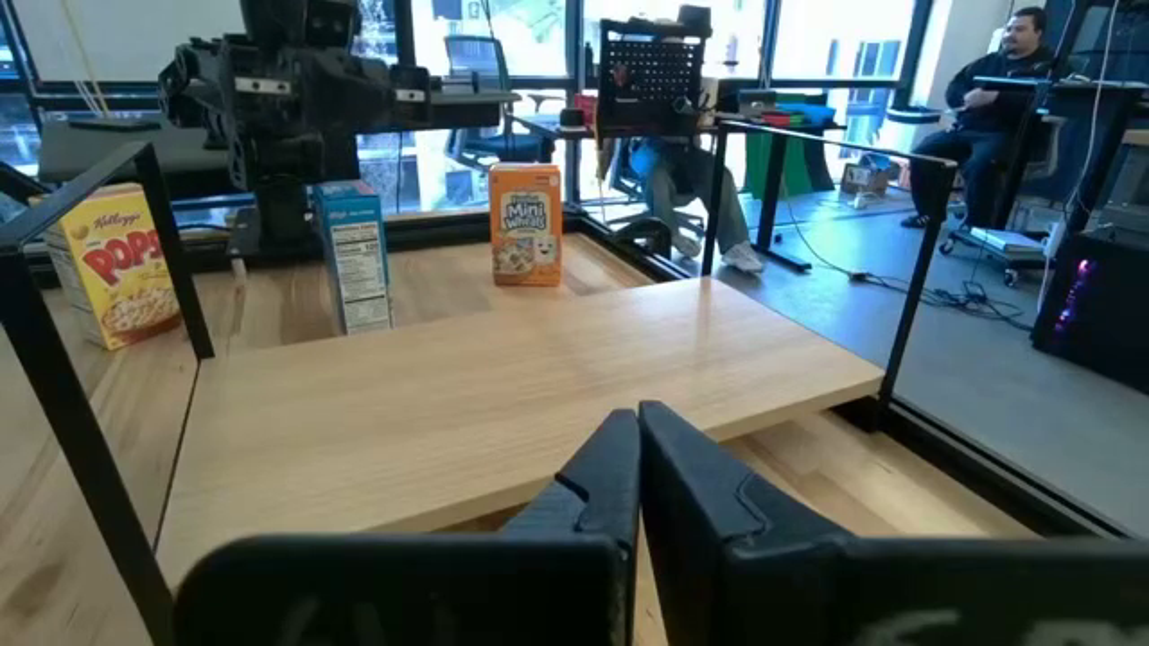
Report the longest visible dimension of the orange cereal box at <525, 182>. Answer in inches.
4.8 in
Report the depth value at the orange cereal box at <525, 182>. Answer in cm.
58.3 cm
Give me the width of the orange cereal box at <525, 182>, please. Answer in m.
0.072 m
